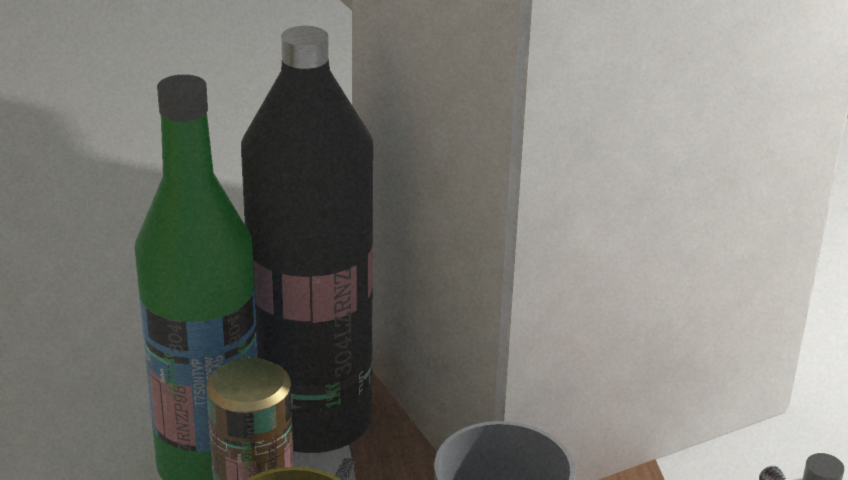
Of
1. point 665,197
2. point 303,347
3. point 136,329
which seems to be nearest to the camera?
point 665,197

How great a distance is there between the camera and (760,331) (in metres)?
1.07

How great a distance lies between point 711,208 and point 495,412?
19.5cm

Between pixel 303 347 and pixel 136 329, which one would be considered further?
pixel 136 329

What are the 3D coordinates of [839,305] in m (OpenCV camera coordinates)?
(0.350, 0.055, 1.255)

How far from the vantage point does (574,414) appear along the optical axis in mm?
1016

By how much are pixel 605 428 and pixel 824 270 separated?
357mm

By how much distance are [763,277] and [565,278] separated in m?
0.17

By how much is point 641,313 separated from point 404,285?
174mm

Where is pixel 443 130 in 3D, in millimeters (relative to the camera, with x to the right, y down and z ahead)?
(12, -70, 948)

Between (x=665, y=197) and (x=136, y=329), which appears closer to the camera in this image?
(x=665, y=197)

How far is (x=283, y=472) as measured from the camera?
921 millimetres

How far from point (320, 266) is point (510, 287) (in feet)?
0.46

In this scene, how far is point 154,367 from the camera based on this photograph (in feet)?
3.27

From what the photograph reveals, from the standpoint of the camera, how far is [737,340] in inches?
41.77

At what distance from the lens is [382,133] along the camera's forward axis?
3.395 ft

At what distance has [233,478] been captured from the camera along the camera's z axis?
3.119 feet

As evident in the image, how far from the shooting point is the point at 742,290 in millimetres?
1036

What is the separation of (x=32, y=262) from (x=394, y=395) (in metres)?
0.36

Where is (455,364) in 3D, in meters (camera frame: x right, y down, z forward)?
(0.022, 0.085, 1.019)

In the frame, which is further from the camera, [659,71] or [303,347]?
[303,347]

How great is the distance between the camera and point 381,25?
0.99 meters

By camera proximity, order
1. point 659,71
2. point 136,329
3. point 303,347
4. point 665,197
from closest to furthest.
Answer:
point 659,71 < point 665,197 < point 303,347 < point 136,329
